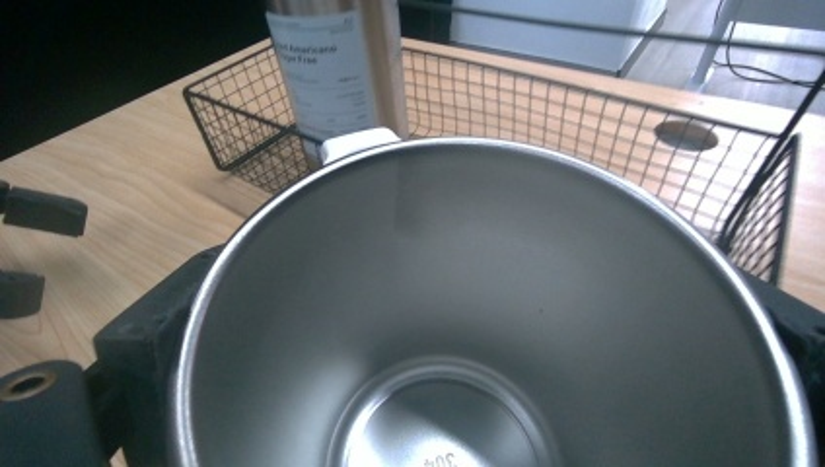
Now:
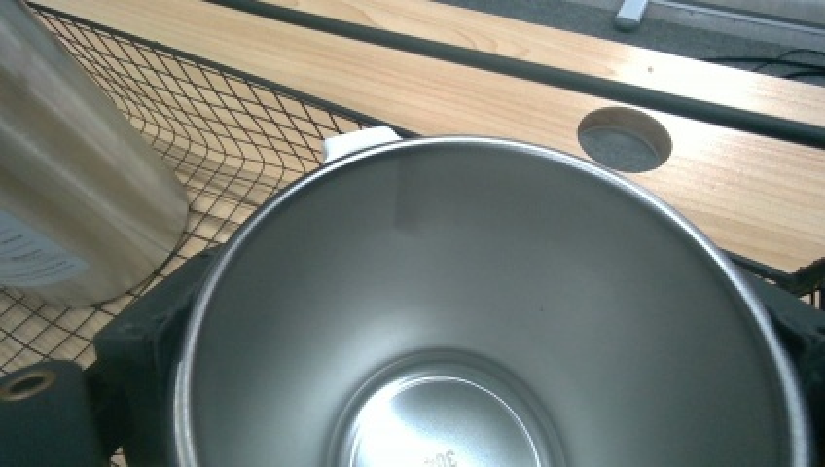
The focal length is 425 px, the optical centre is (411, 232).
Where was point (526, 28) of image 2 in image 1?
[613, 81]
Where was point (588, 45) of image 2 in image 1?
[657, 91]
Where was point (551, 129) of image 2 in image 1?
[636, 130]
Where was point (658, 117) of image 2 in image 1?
[708, 127]
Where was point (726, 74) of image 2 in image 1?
[755, 107]
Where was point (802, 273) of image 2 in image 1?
[785, 132]
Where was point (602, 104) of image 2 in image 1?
[669, 119]
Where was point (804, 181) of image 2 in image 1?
[811, 160]
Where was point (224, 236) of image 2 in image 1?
hidden
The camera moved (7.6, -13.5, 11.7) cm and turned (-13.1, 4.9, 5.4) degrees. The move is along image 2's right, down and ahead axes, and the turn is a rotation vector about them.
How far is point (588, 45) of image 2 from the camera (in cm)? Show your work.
Match in image 1: (657, 91)
Lens distortion: small
Without the rotation = (657, 91) rotated by (13.1, -4.9, -5.4) degrees = (616, -42)
Parallax in y = -42 - 45 = -87 px
Pixels from centre = -42 - 232 = -274 px
Depth = (focal length * move down - pixels from centre * move ahead) / parallax = (425 * (-13.5) - (-274) * 11.7) / (-87) = (-5737.5 - (-3205.8)) / (-87) = -2531.7 / (-87) = 29.1 cm
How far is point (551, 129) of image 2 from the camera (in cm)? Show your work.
Match in image 1: (636, 130)
Lens distortion: small
Without the rotation = (636, 130) rotated by (13.1, -4.9, -5.4) degrees = (594, 5)
Parallax in y = 5 - 129 = -124 px
Pixels from centre = 5 - 232 = -227 px
Depth = (focal length * move down - pixels from centre * move ahead) / parallax = (425 * (-13.5) - (-227) * 11.7) / (-124) = (-5737.5 - (-2655.9)) / (-124) = -3081.6 / (-124) = 24.9 cm
